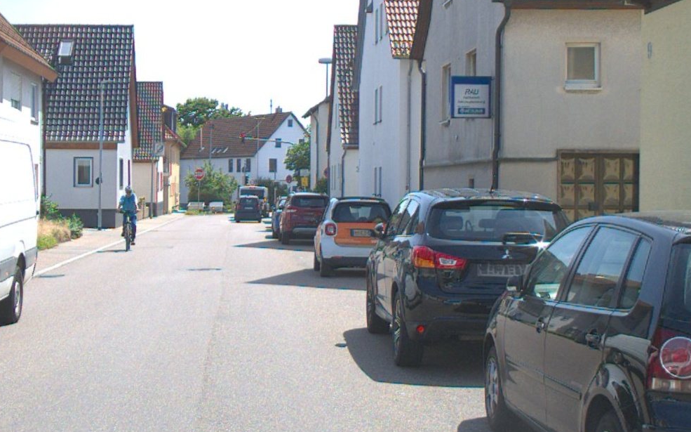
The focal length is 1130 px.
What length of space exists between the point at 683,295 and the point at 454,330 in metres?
5.31

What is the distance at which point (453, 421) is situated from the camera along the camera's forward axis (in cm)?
802

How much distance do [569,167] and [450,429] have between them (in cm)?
1707

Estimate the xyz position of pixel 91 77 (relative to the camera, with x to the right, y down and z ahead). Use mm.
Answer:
(-12391, -6438, 54387)

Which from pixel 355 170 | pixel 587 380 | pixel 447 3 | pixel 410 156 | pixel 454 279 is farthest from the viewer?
pixel 355 170

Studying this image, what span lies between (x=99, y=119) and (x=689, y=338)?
50.0 m

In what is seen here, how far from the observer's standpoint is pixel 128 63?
181ft

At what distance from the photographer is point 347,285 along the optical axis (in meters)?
20.4

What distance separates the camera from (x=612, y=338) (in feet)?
18.3

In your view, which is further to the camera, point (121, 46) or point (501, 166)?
point (121, 46)

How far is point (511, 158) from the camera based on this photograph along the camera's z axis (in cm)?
2204

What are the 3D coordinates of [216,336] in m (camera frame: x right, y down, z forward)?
(-1.43, 1.27, 12.52)

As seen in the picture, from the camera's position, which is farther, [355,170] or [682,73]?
[355,170]

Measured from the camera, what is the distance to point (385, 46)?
1558 inches

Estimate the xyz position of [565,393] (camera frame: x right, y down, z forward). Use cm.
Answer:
(117, 91, 628)

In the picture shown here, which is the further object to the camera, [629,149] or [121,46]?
[121,46]

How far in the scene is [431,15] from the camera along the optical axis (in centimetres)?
3003

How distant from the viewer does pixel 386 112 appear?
39.6 metres

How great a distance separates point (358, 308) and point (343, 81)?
3920cm

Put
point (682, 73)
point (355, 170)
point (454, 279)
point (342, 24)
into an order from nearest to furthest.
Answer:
1. point (454, 279)
2. point (682, 73)
3. point (355, 170)
4. point (342, 24)

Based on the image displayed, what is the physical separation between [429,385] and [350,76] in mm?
45805

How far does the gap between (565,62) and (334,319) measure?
9.62 m

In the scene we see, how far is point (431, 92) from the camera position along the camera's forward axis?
98.8 feet
